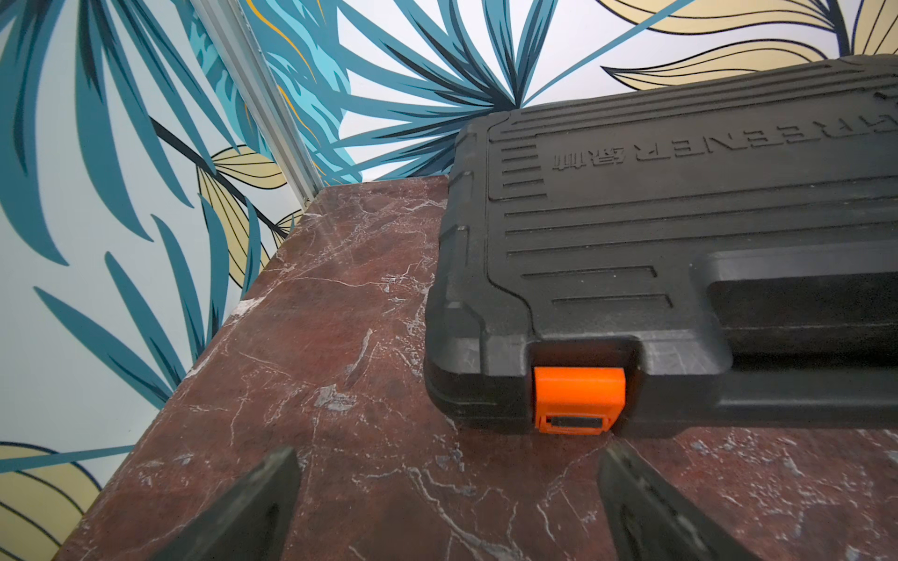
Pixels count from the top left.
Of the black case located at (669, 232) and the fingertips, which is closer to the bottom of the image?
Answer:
The fingertips.
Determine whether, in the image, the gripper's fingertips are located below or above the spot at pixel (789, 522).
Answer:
Above.
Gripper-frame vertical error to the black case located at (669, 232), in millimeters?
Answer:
Up: 35 millimetres.
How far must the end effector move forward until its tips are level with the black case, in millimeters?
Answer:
Roughly 92 millimetres.
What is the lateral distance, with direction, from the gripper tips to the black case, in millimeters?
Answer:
Right: 114 millimetres.
